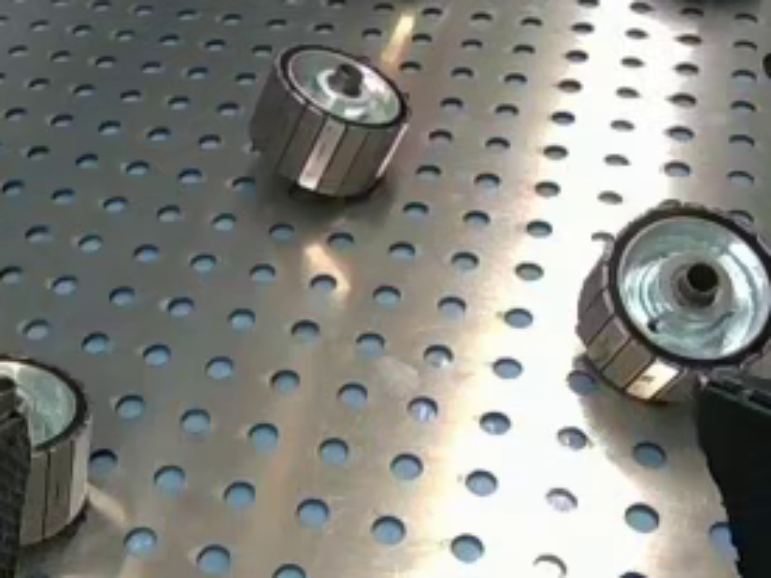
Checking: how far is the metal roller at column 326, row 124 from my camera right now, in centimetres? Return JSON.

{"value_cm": 27.1}

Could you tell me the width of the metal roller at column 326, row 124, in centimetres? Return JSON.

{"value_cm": 3.7}

